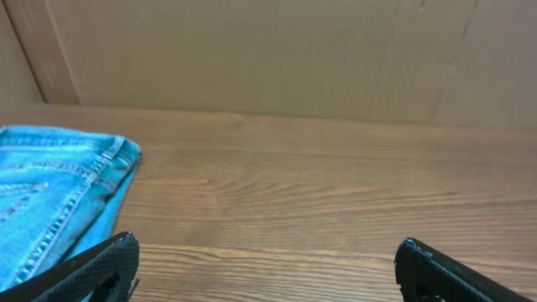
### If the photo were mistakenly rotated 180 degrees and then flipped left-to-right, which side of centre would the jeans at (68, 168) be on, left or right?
left

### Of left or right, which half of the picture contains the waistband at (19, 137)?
left

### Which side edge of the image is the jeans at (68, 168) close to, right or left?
left

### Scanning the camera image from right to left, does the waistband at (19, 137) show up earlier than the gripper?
no

